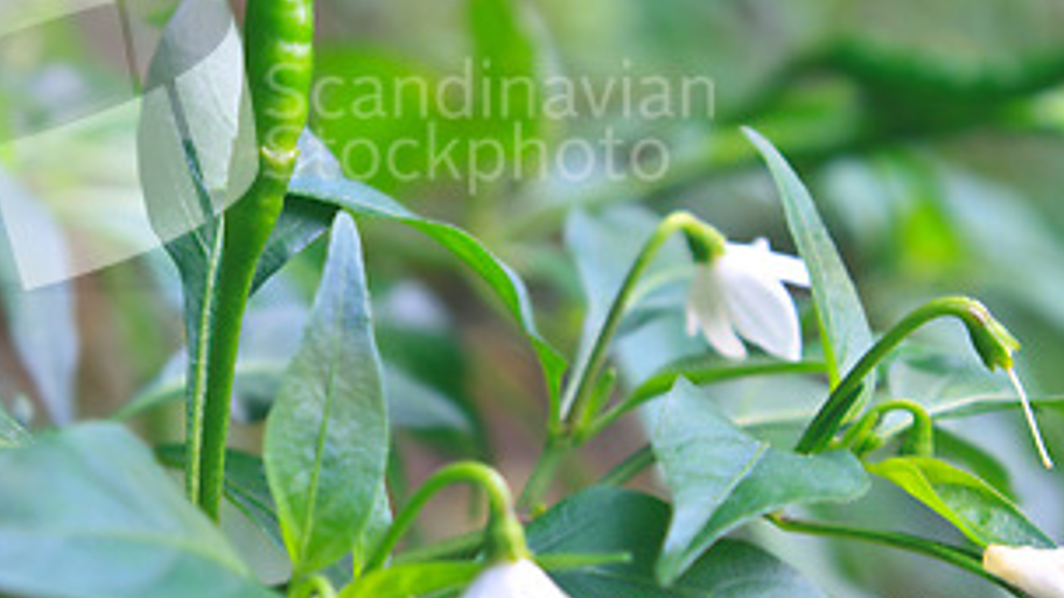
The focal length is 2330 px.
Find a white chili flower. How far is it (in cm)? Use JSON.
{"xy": [747, 302], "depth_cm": 27.3}
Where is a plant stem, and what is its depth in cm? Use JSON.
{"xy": [603, 347], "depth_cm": 27.0}
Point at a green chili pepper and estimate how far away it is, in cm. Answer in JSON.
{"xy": [274, 57], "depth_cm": 22.7}
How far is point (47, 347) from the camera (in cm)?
30.7
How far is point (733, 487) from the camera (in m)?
0.23
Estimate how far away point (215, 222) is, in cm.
24.2
